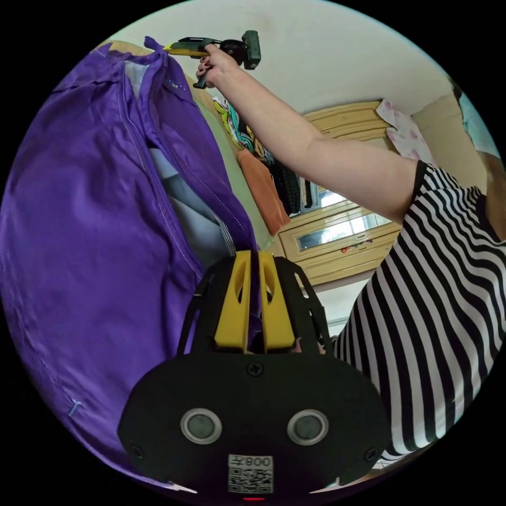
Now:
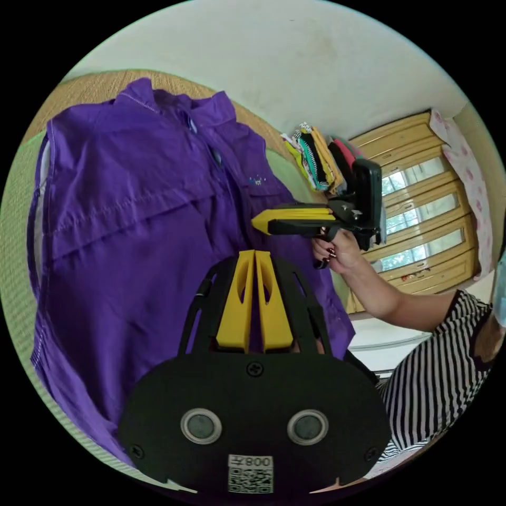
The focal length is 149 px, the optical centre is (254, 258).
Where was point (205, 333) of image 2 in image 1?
on the gripper
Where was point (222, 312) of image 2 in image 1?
on the gripper
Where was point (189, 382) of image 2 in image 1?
on the gripper
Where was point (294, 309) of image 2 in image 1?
on the gripper
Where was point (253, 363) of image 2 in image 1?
on the gripper
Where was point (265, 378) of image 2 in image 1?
on the gripper
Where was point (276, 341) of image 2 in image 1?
on the gripper
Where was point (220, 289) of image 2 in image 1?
on the gripper
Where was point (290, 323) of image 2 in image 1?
on the gripper
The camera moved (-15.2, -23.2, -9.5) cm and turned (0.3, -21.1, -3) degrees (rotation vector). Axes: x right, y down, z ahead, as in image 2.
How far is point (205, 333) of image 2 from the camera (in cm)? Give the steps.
In image 1: it moves with the camera, so can't triangulate
Depth ≈ 6.6 cm
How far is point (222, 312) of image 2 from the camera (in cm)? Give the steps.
In image 1: it moves with the camera, so can't triangulate
Depth ≈ 7.7 cm
